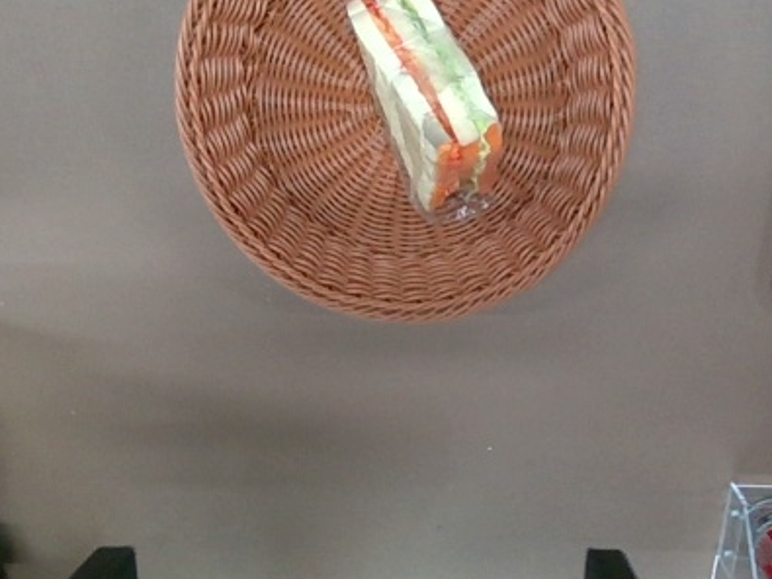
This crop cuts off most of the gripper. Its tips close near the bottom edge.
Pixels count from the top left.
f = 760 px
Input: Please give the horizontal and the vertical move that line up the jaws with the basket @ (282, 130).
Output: I'd say 8.5 cm to the left and 12.0 cm up.
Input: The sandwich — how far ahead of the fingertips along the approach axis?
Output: Around 28.8 cm forward.
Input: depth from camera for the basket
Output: 53.2 cm.
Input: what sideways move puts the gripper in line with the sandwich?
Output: Something like 2.5 cm to the right.
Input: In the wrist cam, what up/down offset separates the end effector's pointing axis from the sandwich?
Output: Nudge it 11.7 cm up.
